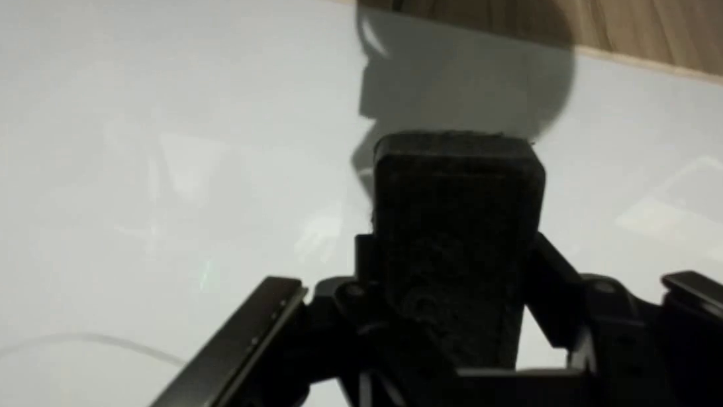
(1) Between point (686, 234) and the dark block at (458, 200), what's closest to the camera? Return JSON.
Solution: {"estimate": "dark block at (458, 200)"}
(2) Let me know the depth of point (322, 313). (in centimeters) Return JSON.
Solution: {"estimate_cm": 12.1}
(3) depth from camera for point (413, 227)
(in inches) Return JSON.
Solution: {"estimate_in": 6.1}
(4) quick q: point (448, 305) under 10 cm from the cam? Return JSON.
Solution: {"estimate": false}
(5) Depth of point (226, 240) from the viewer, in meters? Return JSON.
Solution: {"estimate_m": 0.474}
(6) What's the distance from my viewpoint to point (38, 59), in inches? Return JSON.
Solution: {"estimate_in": 22.0}
